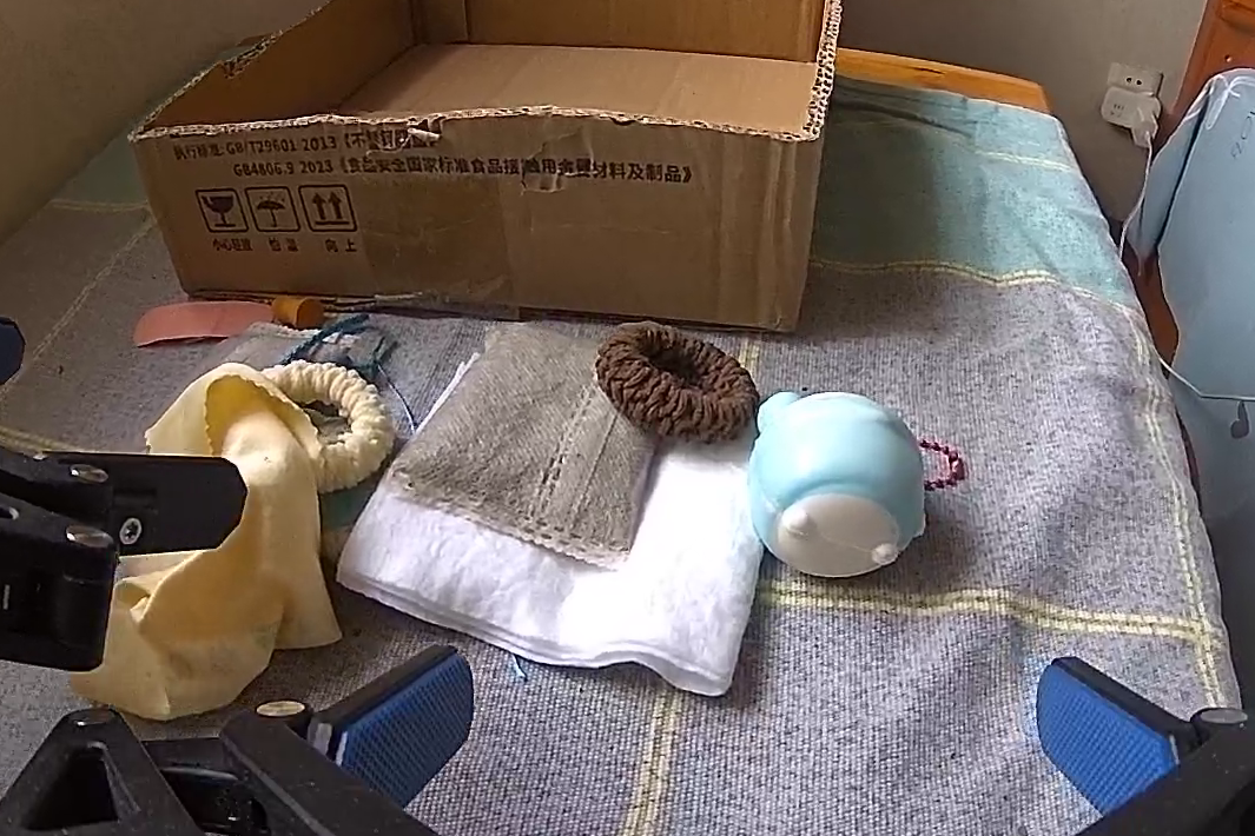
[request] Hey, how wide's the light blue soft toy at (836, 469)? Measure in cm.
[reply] 4.4 centimeters.
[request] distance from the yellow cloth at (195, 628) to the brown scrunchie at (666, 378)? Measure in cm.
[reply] 14.4 centimeters.
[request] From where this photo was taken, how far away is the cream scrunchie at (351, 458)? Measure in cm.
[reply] 21.6 centimeters.
